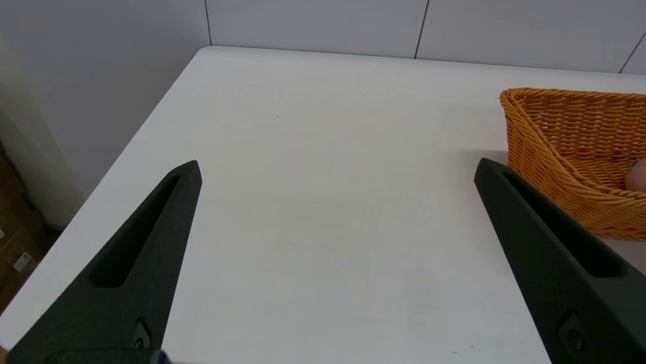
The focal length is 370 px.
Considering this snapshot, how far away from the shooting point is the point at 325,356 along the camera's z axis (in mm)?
270

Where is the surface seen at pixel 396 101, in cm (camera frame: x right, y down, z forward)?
(11.5, -12.6, 58.0)

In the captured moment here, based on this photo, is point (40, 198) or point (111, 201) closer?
point (111, 201)

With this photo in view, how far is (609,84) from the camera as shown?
695 millimetres

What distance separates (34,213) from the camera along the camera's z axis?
107.0 cm

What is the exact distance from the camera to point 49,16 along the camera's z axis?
2.197 ft

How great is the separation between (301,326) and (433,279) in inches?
5.00

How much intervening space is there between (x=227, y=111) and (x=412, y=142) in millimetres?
263

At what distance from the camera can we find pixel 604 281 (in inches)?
2.93

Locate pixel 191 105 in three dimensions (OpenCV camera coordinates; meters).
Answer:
(-0.190, -0.110, 0.527)

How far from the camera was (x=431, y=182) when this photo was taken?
0.437 m

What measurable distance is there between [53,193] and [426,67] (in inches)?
41.76

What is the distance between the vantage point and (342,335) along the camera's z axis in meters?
0.283

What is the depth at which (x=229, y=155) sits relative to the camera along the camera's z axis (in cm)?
44.5

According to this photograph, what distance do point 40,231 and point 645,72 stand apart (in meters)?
1.605

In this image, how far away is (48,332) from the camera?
6.0 centimetres

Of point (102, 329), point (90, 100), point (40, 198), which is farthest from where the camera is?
point (40, 198)

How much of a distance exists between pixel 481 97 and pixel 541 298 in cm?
59.2

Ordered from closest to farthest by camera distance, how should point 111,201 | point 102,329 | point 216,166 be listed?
1. point 102,329
2. point 111,201
3. point 216,166

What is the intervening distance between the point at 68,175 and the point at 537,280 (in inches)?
45.58

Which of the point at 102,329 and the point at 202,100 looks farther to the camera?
the point at 202,100

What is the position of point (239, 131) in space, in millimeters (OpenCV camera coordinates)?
(-111, -67, 486)

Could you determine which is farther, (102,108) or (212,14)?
(102,108)
